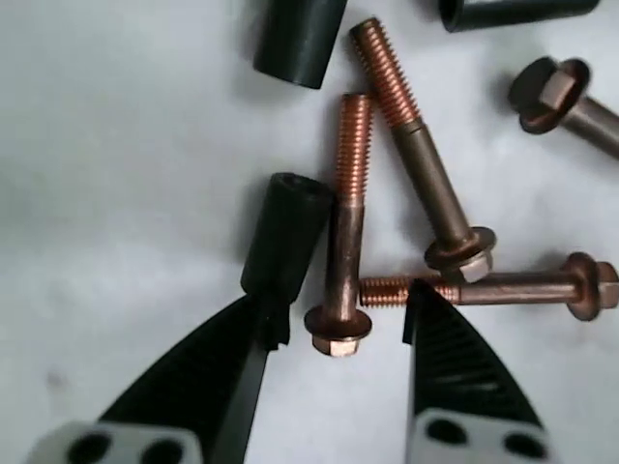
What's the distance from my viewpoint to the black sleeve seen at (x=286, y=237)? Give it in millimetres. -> 124
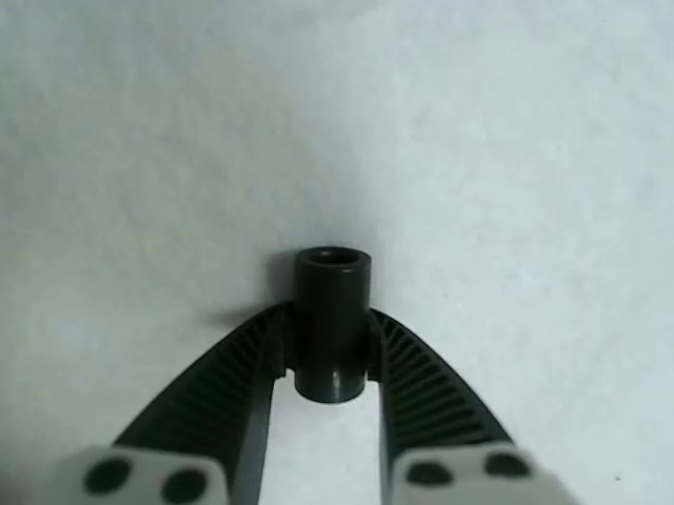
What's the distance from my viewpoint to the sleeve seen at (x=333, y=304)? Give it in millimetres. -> 112
